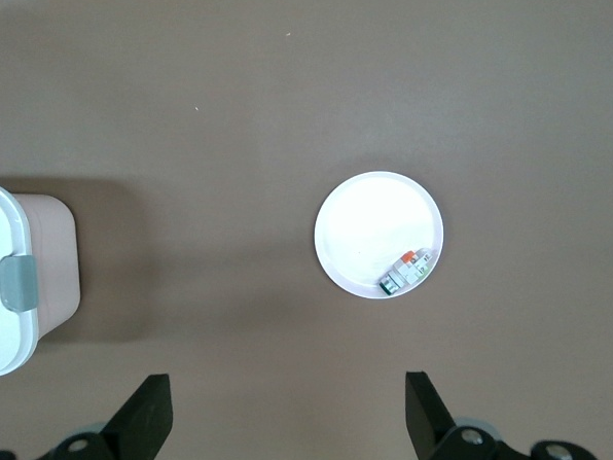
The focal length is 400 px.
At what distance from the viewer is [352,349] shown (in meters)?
0.607

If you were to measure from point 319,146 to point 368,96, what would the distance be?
0.098m

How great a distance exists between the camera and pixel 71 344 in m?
0.632

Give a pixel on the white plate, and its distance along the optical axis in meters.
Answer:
[359,218], 0.580 meters

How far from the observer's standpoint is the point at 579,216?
0.563m

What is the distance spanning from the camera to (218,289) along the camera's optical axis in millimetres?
608

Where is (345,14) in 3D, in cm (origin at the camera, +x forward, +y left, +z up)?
(54.9, -5.3, 29.7)

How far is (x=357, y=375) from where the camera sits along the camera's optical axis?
0.612m

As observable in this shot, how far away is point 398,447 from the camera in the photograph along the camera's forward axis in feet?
2.045

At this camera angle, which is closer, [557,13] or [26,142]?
[557,13]

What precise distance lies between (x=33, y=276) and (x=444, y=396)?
1.934ft

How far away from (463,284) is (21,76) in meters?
0.715

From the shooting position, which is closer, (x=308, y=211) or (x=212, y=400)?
(x=308, y=211)

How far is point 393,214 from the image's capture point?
1.889 ft

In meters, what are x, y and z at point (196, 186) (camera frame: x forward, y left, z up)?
(0.590, 0.161, 0.064)

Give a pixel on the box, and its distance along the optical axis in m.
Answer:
(14, 279), 0.459 m

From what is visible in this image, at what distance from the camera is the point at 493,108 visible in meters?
0.552

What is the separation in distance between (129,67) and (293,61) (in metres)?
0.236

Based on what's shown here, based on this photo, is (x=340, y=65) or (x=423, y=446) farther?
(x=340, y=65)
